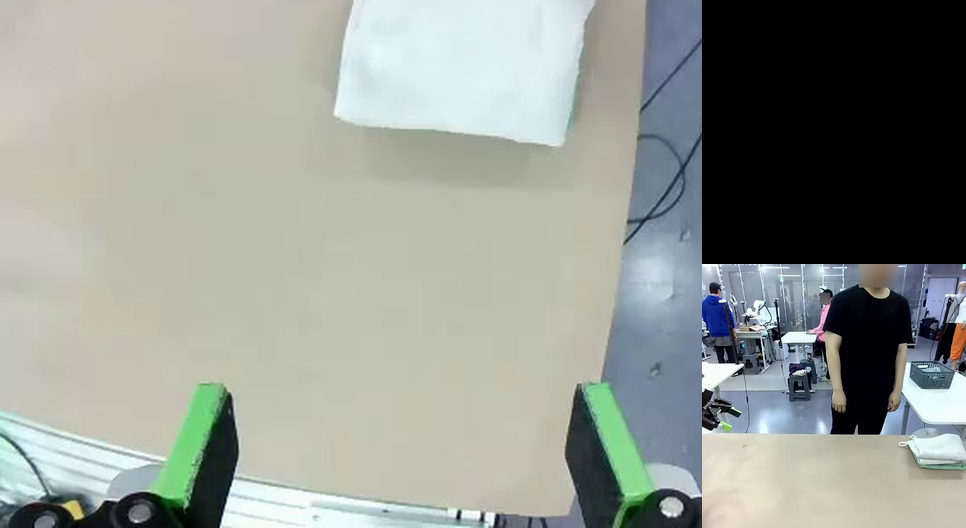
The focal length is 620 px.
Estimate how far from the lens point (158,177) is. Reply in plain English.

The camera depth at point (158,177) is 57 centimeters.

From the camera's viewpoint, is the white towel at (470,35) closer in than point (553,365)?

yes

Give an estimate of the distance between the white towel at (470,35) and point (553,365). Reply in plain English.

Between the white towel at (470,35) and point (553,365), the distance is 29 centimeters.

